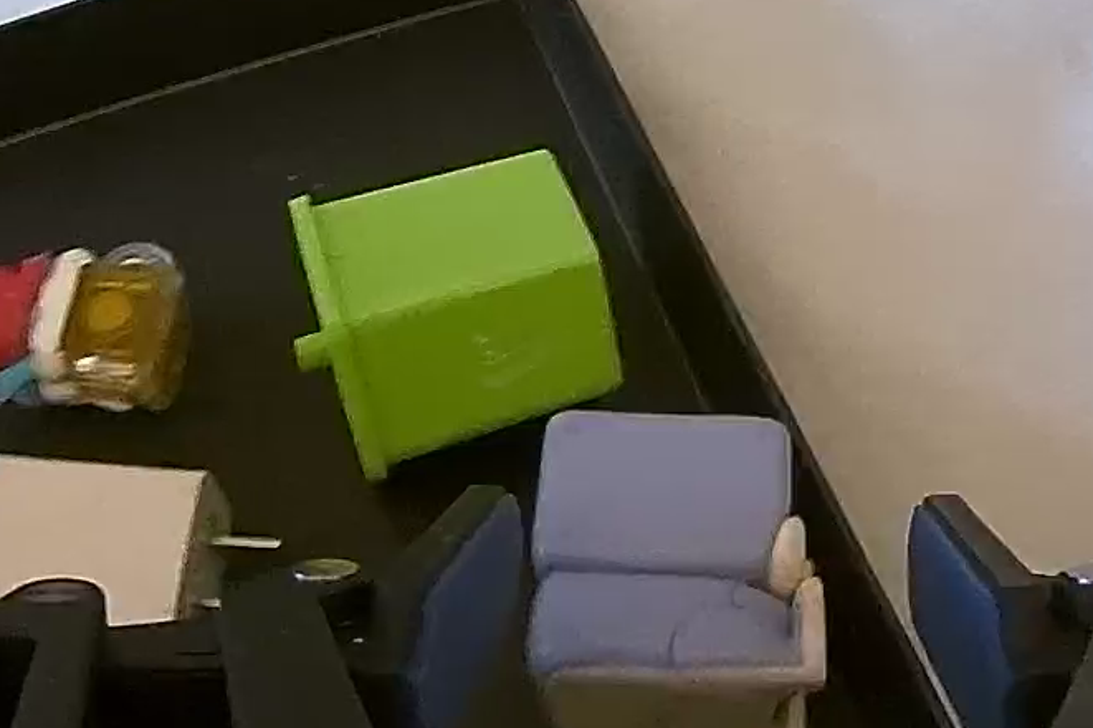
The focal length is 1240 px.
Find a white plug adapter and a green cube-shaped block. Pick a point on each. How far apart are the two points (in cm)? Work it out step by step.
White plug adapter: at (85, 545), depth ≈ 18.2 cm
Green cube-shaped block: at (465, 313), depth ≈ 18.9 cm
Offset in the image plane ≈ 7.7 cm
Depth offset = 18.9 - 18.2 = 0.7 cm
Straight-line distance = sqrt(offset in the image plane^2 + depth offset^2) = sqrt(7.7^2 + 0.7^2) = 7.7 cm
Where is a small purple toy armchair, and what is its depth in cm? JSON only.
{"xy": [672, 603], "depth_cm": 16.1}
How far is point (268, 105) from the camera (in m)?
0.276
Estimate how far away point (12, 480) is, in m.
0.188
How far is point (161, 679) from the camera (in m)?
0.082
